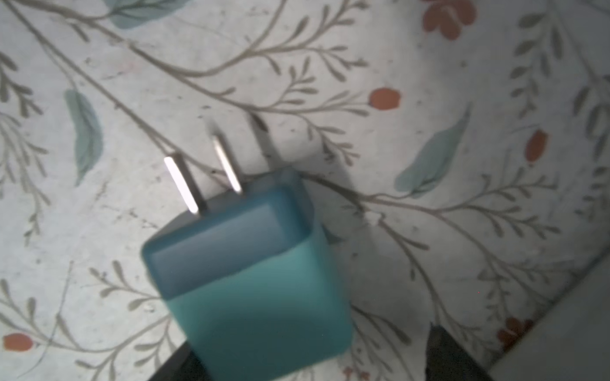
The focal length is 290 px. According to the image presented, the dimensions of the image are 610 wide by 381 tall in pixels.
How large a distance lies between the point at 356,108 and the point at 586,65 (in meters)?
0.069

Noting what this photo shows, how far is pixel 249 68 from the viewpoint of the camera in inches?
3.39

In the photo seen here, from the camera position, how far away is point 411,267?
0.097 meters

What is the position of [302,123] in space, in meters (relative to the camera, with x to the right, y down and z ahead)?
(-0.001, -0.019, 0.089)

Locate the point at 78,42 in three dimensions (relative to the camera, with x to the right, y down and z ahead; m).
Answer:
(-0.065, -0.041, 0.087)

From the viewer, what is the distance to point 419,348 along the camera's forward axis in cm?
10.4

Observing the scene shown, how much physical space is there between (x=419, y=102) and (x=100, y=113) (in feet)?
0.316

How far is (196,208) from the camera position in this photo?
0.093 meters

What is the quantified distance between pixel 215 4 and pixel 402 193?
0.251ft

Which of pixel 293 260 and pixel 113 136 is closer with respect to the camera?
pixel 293 260

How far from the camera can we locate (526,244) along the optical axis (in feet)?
0.307

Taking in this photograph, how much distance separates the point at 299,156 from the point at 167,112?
0.135 ft

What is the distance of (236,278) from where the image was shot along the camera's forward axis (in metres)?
0.071

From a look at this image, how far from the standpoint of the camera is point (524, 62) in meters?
0.081

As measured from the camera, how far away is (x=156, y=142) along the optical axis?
3.65 inches

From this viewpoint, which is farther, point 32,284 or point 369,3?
point 32,284

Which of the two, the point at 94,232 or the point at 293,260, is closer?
the point at 293,260

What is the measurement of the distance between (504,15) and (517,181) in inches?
1.84

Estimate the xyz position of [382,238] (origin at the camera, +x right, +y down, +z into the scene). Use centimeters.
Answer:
(2.6, 1.5, 9.6)

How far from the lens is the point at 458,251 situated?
3.75 inches

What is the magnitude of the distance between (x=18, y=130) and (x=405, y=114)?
4.67 inches
